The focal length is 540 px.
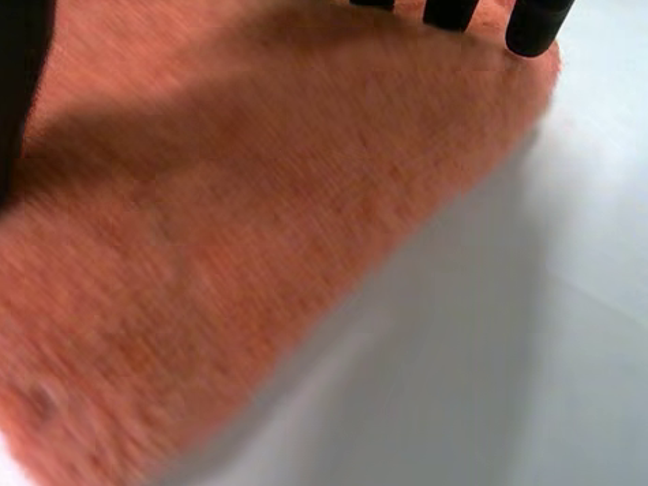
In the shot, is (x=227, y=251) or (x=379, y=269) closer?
(x=227, y=251)

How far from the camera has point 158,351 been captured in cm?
10.5

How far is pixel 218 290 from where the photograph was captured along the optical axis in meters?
0.12

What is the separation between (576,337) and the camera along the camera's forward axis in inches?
5.29

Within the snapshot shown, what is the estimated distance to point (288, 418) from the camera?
111 millimetres

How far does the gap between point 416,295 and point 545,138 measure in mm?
102

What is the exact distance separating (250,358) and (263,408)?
11 millimetres

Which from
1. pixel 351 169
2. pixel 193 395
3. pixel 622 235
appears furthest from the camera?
pixel 622 235

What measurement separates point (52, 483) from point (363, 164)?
0.301 ft

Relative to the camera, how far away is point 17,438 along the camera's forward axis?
9.8 cm

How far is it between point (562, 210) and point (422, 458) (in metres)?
0.10

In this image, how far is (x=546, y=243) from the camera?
0.521 ft

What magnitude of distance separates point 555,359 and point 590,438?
19mm

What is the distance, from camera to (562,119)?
0.22 meters

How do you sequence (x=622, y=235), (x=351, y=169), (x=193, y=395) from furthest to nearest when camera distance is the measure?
(x=622, y=235) → (x=351, y=169) → (x=193, y=395)

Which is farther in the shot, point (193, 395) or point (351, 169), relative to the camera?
point (351, 169)

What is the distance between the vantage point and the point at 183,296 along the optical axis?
0.373 ft

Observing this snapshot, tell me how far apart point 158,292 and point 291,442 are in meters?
0.04

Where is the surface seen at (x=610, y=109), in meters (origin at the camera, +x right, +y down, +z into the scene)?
(0.117, -0.055, 0.227)

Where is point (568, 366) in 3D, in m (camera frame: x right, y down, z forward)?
(0.055, 0.028, 0.128)

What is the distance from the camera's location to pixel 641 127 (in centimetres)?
21.9

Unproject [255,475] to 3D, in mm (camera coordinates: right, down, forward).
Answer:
(-13, 44, 102)

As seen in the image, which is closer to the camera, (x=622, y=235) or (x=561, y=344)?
(x=561, y=344)
